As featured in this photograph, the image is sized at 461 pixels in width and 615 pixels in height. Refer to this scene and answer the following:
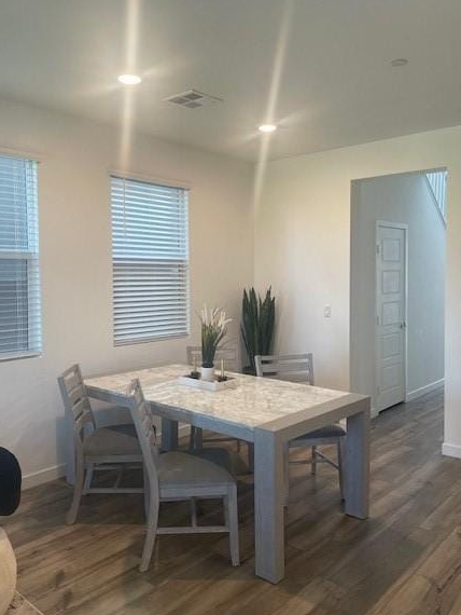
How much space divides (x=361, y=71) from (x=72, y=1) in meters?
1.61

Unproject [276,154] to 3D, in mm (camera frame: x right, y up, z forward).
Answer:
(434, 1449, 4850)

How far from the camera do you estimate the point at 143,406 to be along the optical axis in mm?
2568

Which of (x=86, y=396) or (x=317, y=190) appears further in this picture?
(x=317, y=190)

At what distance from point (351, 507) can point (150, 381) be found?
151 centimetres

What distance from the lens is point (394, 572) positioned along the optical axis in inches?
98.4

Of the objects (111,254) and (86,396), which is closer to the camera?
(86,396)

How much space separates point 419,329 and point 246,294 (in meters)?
2.35

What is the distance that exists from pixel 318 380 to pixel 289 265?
113 centimetres

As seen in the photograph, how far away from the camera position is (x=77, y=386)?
310 centimetres

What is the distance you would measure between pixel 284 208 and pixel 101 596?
370 centimetres

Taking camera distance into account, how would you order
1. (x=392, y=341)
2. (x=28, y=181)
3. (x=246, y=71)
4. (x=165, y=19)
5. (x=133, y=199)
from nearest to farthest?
(x=165, y=19) → (x=246, y=71) → (x=28, y=181) → (x=133, y=199) → (x=392, y=341)

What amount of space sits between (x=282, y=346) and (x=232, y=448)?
4.00 ft

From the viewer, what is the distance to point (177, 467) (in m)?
2.64

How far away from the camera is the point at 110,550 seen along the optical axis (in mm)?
2693

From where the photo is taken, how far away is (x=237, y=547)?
101 inches

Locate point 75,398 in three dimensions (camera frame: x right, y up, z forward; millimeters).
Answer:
(-917, -539, 3024)

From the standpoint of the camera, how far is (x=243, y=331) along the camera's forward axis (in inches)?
200

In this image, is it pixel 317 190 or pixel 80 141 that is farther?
pixel 317 190

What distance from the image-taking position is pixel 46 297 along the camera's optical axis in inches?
140

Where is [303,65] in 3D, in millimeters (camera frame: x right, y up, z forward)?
(401, 1335, 2811)

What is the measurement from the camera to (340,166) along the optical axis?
459 cm

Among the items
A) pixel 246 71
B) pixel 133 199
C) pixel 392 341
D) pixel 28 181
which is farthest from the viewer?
pixel 392 341
